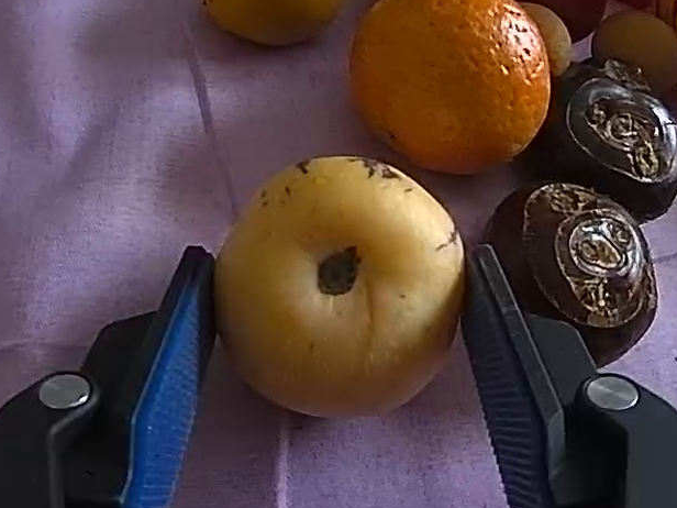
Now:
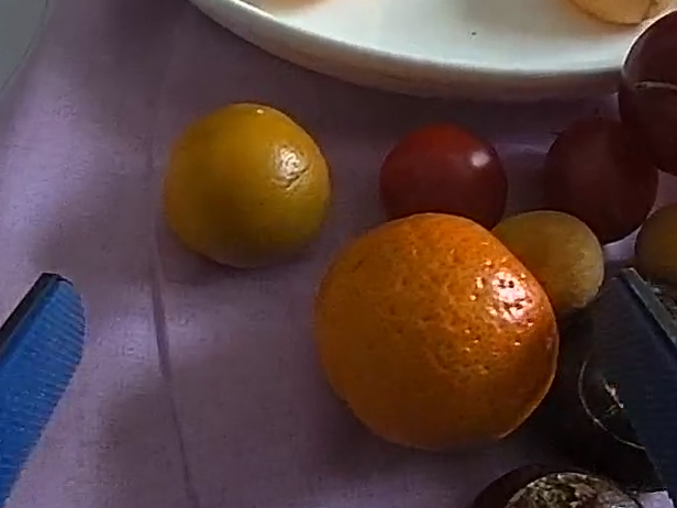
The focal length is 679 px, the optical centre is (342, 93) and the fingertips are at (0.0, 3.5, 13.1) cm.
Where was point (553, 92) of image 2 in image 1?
out of view
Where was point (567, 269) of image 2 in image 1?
[549, 36]
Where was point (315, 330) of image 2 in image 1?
[346, 80]
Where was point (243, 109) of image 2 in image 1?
out of view
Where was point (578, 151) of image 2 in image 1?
out of view
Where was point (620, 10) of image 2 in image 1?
out of view
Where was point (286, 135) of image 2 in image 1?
out of view
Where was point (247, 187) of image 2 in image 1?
out of view
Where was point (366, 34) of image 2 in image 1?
out of view
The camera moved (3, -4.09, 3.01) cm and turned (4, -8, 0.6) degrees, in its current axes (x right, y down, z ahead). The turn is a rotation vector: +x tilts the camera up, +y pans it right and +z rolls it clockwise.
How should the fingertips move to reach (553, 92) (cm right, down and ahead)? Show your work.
Same point in image 1: out of view, so can't triangulate
Depth by eye ≈ 17.0 cm
Right of the camera ≈ 5.5 cm
Down from the camera ≈ 0.0 cm
From the fingertips = (right, down, depth) − fingertips = (5.5, 0.0, 17.0) − (0.0, 3.5, 13.1) = (5.5, -3.5, 3.9) cm
Would closing now pinch that exact spot? no
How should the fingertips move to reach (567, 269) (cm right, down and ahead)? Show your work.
Same point in image 1: (549, 36)
Lens distortion: noticeable, but triangulation still works here
Corrected for the turn = (549, 36) rotated by (-4, 8, -0.6) degrees = (657, 79)
Parallax in y = 79 − 269 = -190 px
Pixels from centre = 79 − 93 = -14 px
Depth = (focal length × move down − pixels from centre × move ahead) ÷ parallax = (679 × (-4.09) − (-14) × 3.01) ÷ (-190) = (-2777.11 − (-42.14)) ÷ (-190) = -2734.97 ÷ (-190) = 14.4 cm
Right of the camera ≈ 5.1 cm
Down from the camera ≈ 4.0 cm
From the fingertips = (right, down, depth) − fingertips = (5.1, 4.0, 14.4) − (0.0, 3.5, 13.1) = (5.1, 0.5, 1.3) cm
Would closing now pinch that exact spot? no
